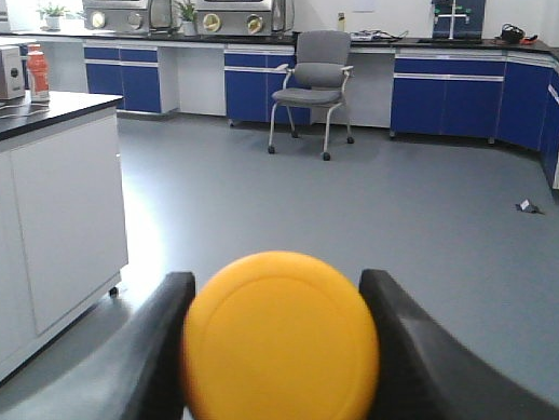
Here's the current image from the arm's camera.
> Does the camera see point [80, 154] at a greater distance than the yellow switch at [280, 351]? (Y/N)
Y
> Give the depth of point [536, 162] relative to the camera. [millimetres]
around 3724 mm
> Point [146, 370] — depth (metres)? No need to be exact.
around 0.08 m
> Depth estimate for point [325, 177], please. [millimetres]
around 3484 mm
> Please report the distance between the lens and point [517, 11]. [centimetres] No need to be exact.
around 431 cm
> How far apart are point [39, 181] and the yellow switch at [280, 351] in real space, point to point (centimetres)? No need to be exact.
around 182 cm
